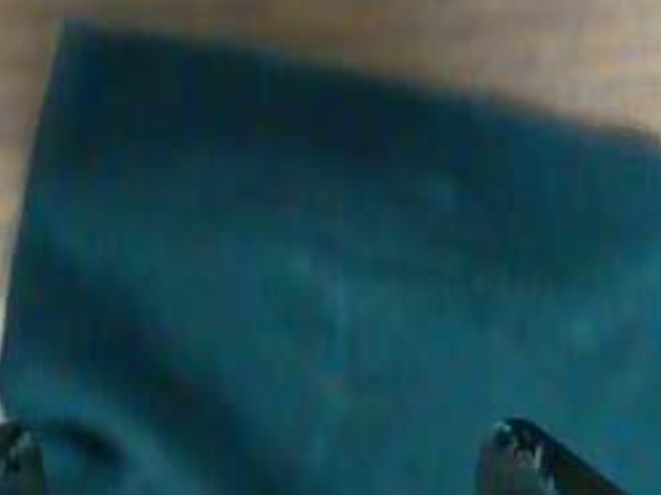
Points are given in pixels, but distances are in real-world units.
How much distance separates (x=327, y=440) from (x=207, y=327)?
0.03 metres

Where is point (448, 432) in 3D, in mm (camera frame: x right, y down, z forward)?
(19, 30, 149)

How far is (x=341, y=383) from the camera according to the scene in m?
0.15

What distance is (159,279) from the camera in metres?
0.14

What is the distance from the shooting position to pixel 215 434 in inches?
5.70

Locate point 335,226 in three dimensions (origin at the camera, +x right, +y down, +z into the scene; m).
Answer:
(0.001, -0.004, 0.139)

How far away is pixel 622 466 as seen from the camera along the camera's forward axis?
153 mm

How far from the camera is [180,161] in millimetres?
134

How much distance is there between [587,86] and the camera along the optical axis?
138 millimetres

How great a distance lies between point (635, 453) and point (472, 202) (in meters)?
0.05

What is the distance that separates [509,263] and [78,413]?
0.07 meters

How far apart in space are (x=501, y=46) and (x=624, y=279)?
4.3cm

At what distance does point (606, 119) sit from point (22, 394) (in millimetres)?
102

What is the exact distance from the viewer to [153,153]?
134mm

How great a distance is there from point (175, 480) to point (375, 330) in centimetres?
4.1

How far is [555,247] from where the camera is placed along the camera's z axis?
0.14 m

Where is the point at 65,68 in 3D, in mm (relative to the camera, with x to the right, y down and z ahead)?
(-41, -28, 130)

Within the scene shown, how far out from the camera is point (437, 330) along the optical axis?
14.5 centimetres
